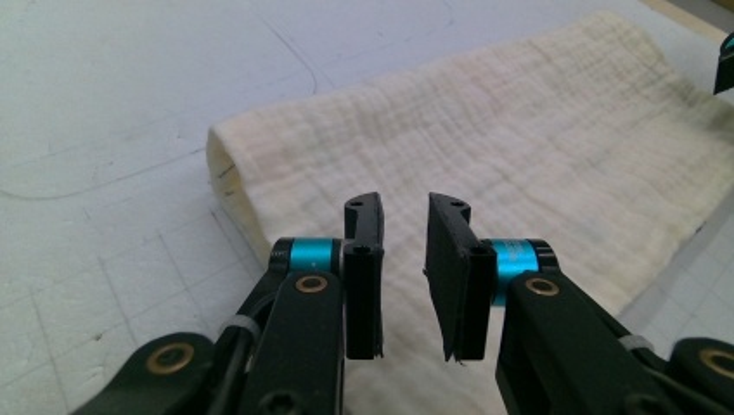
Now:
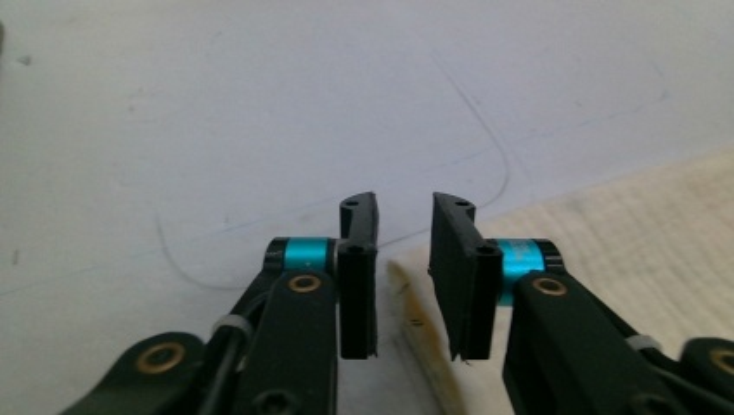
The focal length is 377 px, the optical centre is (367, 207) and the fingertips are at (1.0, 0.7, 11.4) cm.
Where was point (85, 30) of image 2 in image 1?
out of view
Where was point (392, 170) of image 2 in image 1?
[212, 94]
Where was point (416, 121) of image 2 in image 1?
[235, 57]
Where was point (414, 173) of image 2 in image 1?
[233, 95]
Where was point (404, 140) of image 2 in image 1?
[224, 72]
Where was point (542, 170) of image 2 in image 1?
[346, 82]
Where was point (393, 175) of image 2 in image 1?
[214, 98]
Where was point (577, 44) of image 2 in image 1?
out of view
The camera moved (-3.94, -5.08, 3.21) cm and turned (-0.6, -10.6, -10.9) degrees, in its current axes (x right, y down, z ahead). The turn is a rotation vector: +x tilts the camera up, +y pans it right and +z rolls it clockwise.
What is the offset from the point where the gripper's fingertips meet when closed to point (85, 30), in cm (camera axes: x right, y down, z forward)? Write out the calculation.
Match in image 1: out of view, so can't triangulate
Depth by eye ≈ 18.1 cm
Right of the camera ≈ -13.7 cm
Down from the camera ≈ -8.6 cm
From the fingertips = (right, down, depth) - fingertips = (-13.7, -8.6, 18.1) - (1.0, 0.7, 11.4) = (-14.7, -9.3, 6.7) cm
Would closing now pinch that exact spot? no
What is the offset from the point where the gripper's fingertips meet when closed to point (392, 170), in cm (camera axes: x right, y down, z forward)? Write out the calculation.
Match in image 1: (212, 94)
Lens distortion: small
With the camera's turn undone = (212, 94) rotated by (0.6, 10.6, 10.9) degrees = (311, 76)
Disparity in y = 76 - 170 = -94 px
Pixels from centre = 76 - 207 = -131 px
Depth = (focal length * move down - pixels from centre * move ahead) / disparity = (377 * (-5.08) - (-131) * 3.21) / (-94) = (-1915.16 - (-420.51)) / (-94) = -1494.65 / (-94) = 15.9 cm
Right of the camera = (x - centre x) * depth / focal length = (392 - 367) * 15.9 / 377 = 1.1 cm
Down from the camera = (y - centre y) * depth / focal length = (170 - 207) * 15.9 / 377 = -1.6 cm
From the fingertips = (right, down, depth) - fingertips = (1.1, -1.6, 15.9) - (1.0, 0.7, 11.4) = (0.1, -2.3, 4.5) cm
Would closing now pinch that exact spot? no
